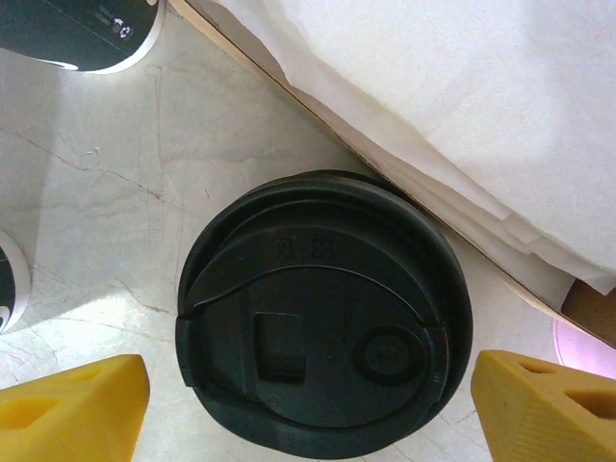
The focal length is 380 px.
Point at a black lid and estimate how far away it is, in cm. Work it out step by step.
Position in the image: (323, 329)
Edge pixels: (179, 315), (471, 315)
Size in pixels = 471 - 179 = 292 px
True size: about 8.0 cm
Depth = focal length * true size / size in pixels = 380 * 8.0 / 292 = 10.4 cm
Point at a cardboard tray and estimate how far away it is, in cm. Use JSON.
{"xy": [587, 310], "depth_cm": 14.0}
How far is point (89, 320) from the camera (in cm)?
18.3
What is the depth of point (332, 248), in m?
0.10
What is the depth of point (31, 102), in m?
0.17
